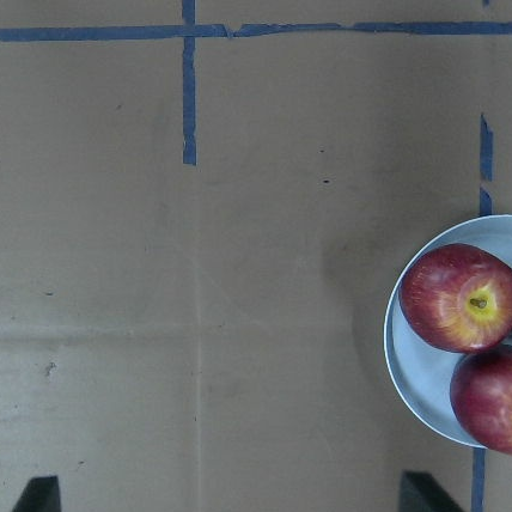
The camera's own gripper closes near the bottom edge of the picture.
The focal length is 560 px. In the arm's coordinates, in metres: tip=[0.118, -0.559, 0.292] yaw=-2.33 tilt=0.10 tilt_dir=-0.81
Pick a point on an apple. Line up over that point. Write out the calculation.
Apple: at (506, 391)
Where the gripper would land: (202, 358)
Error right in the picture ≈ 0.213 m
Error up in the picture ≈ -0.020 m
Picture right, in the arm's axes = (cos(yaw), sin(yaw)) = (cos(-2.33), sin(-2.33)) = (-0.688, -0.725)
Picture up, in the arm's axes = (-sin(yaw), cos(yaw)) = (0.725, -0.688)
Move = error right · picture right + error up · picture up = 0.213 · (-0.688, -0.725) + (-0.020) · (0.725, -0.688) = (-0.161, -0.141) m
Goal = tip + move = (0.118, -0.559) + (-0.161, -0.141) = (-0.043, -0.700) m
Length of the move = √((-0.161)² + (-0.141)²) = 0.214 m
Lined up before moving (within 0.02 m)? 0.214 ≥ 0.02, so no
